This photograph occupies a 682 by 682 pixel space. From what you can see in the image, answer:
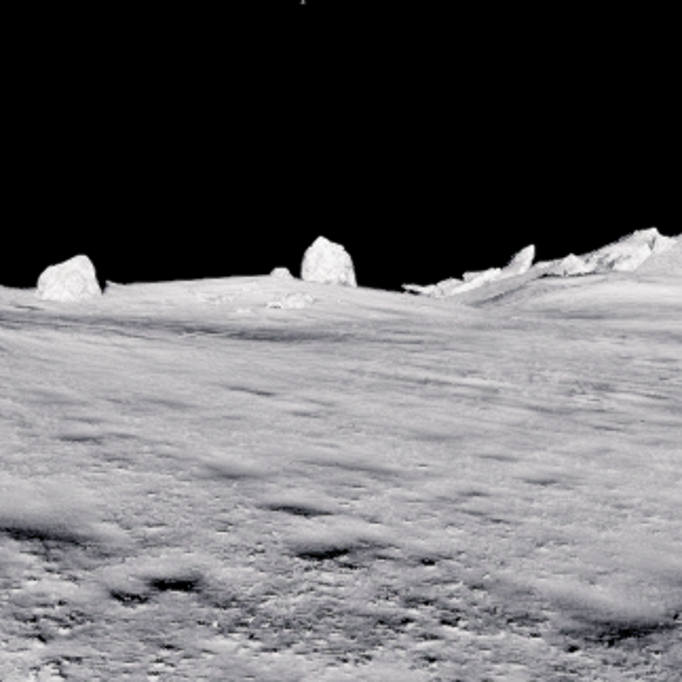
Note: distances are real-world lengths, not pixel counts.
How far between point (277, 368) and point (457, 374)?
4.81m

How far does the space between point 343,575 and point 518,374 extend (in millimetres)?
14255

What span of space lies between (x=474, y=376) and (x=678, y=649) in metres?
13.1

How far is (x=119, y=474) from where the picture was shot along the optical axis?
7474 mm

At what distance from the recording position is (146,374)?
14.0 m

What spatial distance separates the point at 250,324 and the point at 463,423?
17989 mm

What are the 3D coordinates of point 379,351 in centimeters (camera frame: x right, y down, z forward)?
(110, 22, 2144)

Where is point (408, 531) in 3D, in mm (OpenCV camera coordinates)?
(603, 1744, 6831)

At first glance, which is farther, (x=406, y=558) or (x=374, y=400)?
(x=374, y=400)

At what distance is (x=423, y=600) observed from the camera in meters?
5.37

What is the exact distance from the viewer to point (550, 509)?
26.4 feet

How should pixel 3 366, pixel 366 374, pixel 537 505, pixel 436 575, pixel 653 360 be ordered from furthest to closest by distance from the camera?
pixel 653 360
pixel 366 374
pixel 3 366
pixel 537 505
pixel 436 575

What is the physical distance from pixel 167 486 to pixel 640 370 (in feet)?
61.8

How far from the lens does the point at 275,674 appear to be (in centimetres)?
416

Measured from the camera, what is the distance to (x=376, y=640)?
468 centimetres

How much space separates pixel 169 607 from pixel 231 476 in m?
3.09

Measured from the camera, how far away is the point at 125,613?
4.65m

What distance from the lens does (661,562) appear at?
22.0ft

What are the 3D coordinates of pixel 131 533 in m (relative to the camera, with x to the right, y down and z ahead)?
(-1.80, 1.59, 5.94)

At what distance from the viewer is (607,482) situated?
31.2ft

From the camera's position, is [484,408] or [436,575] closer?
[436,575]

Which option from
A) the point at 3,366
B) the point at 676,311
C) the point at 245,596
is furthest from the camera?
the point at 676,311

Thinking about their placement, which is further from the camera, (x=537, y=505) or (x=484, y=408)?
(x=484, y=408)
